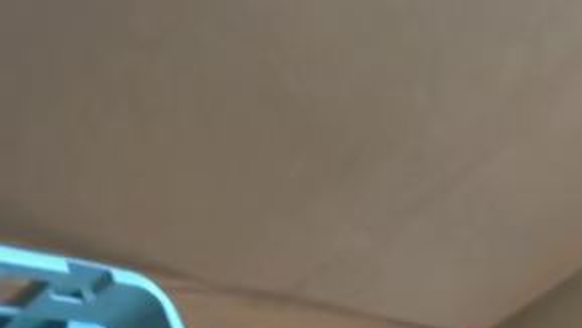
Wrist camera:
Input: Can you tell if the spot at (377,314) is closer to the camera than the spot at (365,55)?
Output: No.
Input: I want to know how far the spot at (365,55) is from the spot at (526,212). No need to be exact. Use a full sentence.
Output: Taking depth into account, the spot at (365,55) and the spot at (526,212) are 46 cm apart.
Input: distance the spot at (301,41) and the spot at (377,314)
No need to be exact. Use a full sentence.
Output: The distance of the spot at (301,41) from the spot at (377,314) is about 58 cm.
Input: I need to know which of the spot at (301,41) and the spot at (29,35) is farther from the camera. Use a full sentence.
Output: For the spot at (301,41) versus the spot at (29,35), the deeper object is the spot at (301,41).
